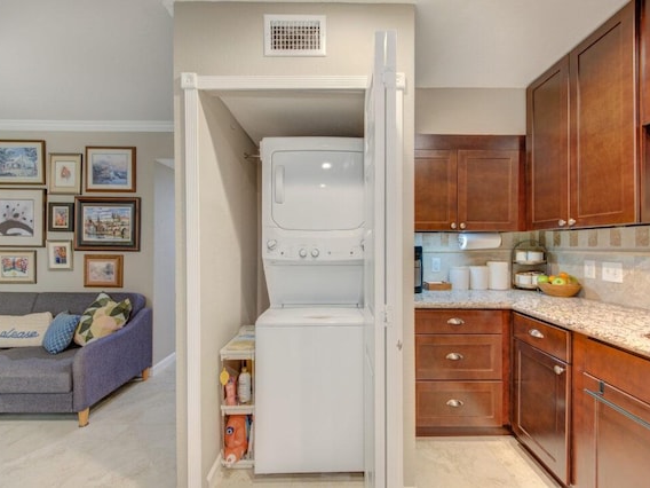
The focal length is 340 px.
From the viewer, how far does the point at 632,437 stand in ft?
4.17

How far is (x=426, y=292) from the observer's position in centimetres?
255

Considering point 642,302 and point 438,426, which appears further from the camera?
point 438,426

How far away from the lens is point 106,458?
6.97ft

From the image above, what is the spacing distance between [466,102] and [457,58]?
0.46 metres

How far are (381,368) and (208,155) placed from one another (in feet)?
4.36

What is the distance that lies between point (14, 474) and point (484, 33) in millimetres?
3602

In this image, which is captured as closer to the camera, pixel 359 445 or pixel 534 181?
pixel 359 445

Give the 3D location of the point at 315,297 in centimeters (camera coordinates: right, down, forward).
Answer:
(-6, 34, 219)

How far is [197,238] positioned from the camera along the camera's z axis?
1.64 metres

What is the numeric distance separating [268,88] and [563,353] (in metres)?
1.90

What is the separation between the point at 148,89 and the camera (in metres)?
2.59

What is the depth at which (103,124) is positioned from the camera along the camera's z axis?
3.31m

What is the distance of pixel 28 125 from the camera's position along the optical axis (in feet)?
10.9

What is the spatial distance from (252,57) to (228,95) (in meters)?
0.21

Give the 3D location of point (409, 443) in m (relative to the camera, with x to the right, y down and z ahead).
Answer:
(0.41, 0.97, 1.65)

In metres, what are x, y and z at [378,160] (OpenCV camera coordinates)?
(0.19, -0.29, 1.19)

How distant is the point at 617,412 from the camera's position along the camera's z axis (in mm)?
1342

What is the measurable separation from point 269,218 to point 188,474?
4.42 feet

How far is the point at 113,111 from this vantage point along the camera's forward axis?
3.04 meters

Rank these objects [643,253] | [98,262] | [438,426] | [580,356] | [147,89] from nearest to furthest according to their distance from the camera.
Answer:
[580,356] → [643,253] → [438,426] → [147,89] → [98,262]

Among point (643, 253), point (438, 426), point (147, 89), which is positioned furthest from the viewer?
point (147, 89)

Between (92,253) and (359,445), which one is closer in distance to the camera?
(359,445)
